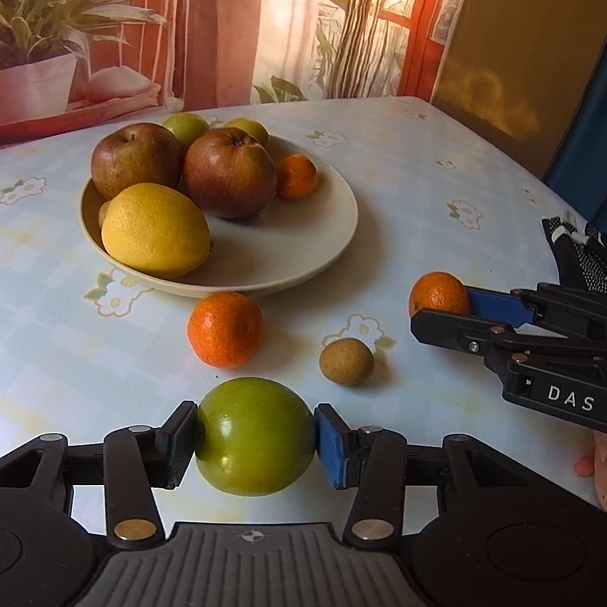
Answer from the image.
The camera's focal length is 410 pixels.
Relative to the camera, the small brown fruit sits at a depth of 20 cm.
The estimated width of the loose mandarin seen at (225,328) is 4 cm.
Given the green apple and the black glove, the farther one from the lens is the black glove.
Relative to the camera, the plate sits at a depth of 26 cm.
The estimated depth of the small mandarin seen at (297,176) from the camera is 29 cm.
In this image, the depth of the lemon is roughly 21 cm.
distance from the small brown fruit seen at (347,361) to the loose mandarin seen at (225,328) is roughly 6 cm
